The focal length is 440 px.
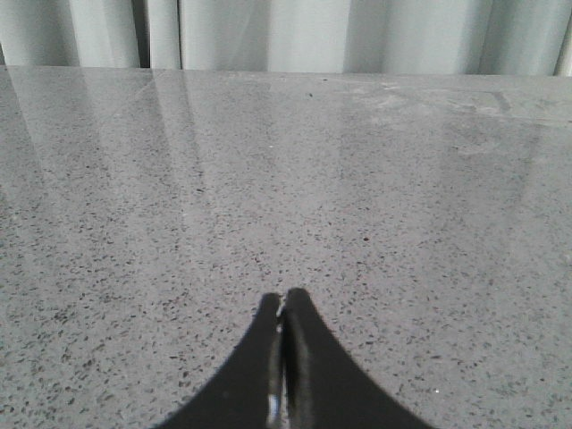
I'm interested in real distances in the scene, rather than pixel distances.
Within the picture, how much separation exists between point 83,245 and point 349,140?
0.25 meters

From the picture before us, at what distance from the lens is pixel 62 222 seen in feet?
0.92

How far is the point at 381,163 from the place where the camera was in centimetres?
36.9

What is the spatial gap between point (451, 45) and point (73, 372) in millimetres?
608

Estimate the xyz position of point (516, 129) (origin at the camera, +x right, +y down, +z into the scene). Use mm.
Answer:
(231, -74, 440)

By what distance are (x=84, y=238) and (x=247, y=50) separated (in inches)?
17.39

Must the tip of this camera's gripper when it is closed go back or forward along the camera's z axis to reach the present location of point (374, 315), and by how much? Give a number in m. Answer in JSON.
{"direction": "forward", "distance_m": 0.097}

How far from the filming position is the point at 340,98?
52.7 centimetres

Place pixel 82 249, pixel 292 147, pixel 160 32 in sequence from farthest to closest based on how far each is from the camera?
pixel 160 32 → pixel 292 147 → pixel 82 249

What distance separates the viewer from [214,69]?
63.7 centimetres

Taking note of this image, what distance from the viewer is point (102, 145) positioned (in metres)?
0.39

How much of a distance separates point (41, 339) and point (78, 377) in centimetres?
3.1

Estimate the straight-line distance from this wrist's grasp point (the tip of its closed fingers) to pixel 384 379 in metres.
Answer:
0.09

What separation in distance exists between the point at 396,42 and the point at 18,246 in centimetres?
53.3

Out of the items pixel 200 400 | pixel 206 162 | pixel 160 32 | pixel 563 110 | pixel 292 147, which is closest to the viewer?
pixel 200 400

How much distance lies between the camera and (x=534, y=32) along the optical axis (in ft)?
1.97

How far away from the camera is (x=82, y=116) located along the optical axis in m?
0.46

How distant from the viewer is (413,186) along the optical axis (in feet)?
1.09

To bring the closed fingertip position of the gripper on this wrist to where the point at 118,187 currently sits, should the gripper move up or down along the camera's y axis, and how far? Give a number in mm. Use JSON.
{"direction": "up", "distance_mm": 44}

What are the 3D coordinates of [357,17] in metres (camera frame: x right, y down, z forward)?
(0.101, -0.252, 0.597)

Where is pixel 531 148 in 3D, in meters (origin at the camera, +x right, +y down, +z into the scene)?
(0.222, -0.049, 0.397)

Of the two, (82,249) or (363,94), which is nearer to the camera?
(82,249)

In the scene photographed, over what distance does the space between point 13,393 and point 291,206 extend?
18.6 cm

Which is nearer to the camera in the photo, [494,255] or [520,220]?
[494,255]

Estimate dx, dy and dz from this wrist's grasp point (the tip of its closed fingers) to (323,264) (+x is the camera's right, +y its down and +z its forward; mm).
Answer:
(20, 2, 132)

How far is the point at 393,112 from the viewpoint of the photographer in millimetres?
483

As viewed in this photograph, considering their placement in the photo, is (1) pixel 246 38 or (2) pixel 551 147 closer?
(2) pixel 551 147
